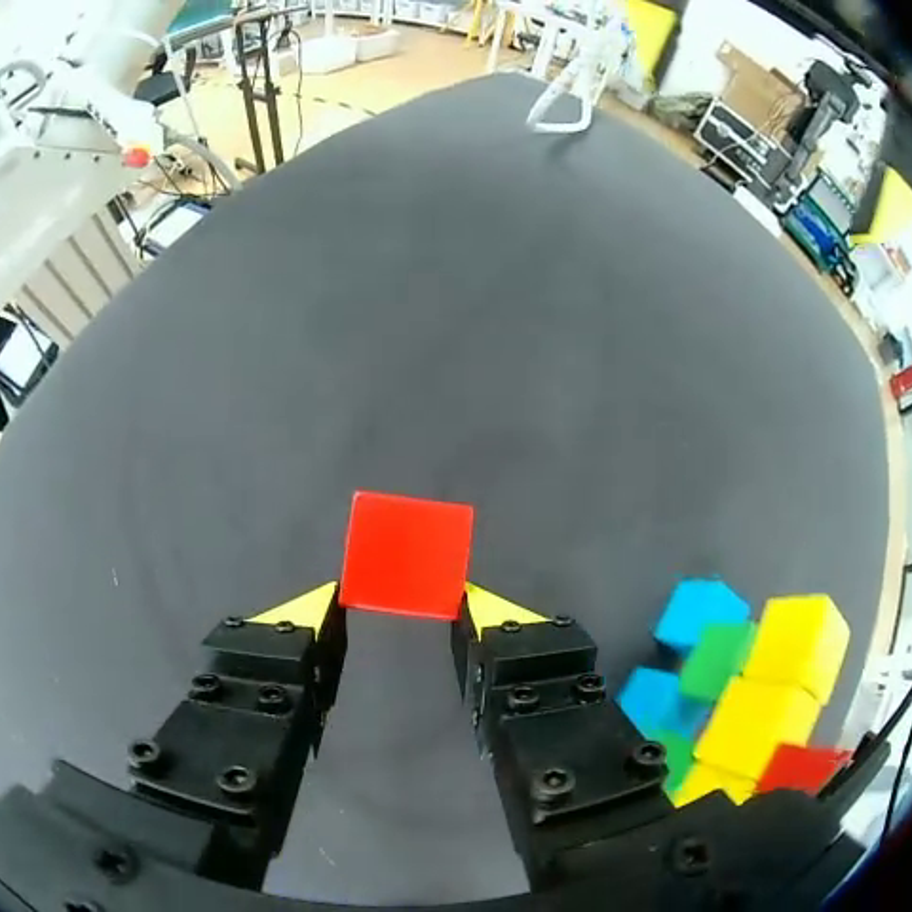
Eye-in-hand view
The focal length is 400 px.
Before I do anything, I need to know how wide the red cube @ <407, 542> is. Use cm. Approximately 2.8 cm
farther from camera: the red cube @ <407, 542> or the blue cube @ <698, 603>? The blue cube
